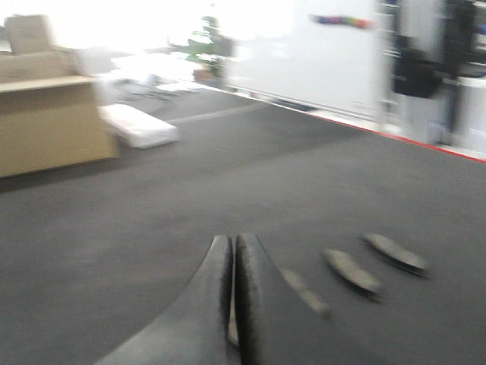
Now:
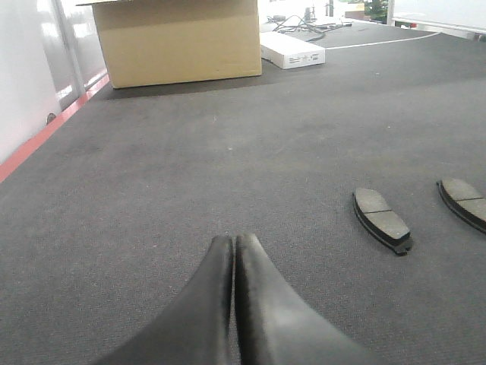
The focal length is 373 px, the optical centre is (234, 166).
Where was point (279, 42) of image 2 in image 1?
[128, 117]
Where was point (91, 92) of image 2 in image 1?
out of view
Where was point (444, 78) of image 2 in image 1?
[273, 154]
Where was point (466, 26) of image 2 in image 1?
[285, 96]
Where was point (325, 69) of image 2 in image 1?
[175, 147]
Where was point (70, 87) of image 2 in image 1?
out of view
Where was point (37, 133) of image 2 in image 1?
out of view
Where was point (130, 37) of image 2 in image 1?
out of view
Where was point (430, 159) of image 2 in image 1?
[266, 247]
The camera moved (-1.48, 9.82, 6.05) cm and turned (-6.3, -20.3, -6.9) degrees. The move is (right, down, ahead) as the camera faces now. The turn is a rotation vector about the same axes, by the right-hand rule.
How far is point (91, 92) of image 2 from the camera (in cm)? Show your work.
Same point in image 1: out of view, so can't triangulate
Depth by eye ≈ 117.1 cm
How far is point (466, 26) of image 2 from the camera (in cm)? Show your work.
Same point in image 1: (285, 96)
Lens distortion: small
With the camera's turn undone = (285, 96) rotated by (6.3, 20.3, 6.9) degrees = (449, 57)
Disparity in y = 57 - 26 = 31 px
Pixels from centre = 57 - 166 = -109 px
Depth = (focal length · move down - pixels from centre · move ahead) / disparity = (373 · 9.82 - (-109) · 6.05) / 31 = (3662.86 - (-659.45)) / 31 = 4322.31 / 31 = 139.4 cm
